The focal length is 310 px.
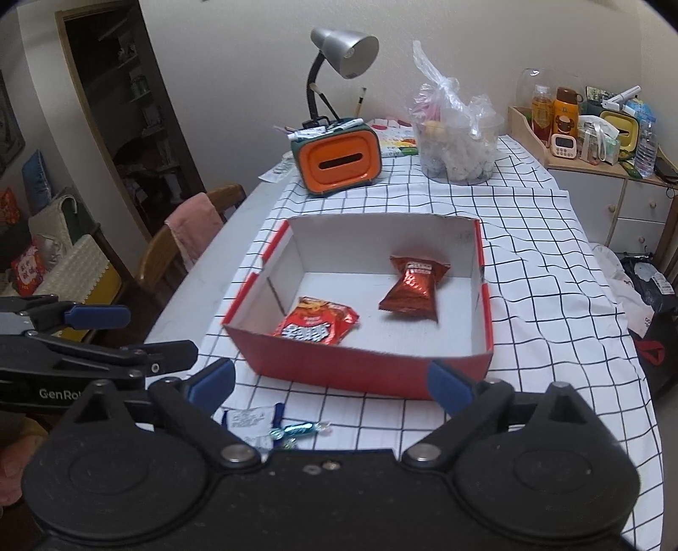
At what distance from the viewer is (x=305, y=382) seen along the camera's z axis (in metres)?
0.377

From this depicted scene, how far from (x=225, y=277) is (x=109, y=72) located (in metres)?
3.421

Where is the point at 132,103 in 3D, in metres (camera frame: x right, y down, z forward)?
(-2.167, -2.008, 2.481)

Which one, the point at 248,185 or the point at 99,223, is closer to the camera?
the point at 248,185

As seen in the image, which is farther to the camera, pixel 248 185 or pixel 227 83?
pixel 248 185

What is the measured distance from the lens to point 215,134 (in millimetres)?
1096

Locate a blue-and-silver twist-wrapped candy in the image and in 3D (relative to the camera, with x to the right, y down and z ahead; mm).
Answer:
(299,429), at (-36, 154, 321)

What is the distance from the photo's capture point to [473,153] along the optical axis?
1.935 feet

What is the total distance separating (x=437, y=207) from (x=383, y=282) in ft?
0.779

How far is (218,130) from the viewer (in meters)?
1.082

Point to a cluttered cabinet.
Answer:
(602, 178)

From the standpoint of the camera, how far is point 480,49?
68.8cm

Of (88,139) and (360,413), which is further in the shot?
(88,139)

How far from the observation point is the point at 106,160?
1.622 metres

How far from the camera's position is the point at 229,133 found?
1085 mm

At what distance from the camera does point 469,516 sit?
0.128ft

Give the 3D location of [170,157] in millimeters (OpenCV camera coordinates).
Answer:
(-1666, -1357, 2755)

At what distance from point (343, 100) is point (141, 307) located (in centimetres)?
170.0

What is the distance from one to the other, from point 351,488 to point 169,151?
3444mm
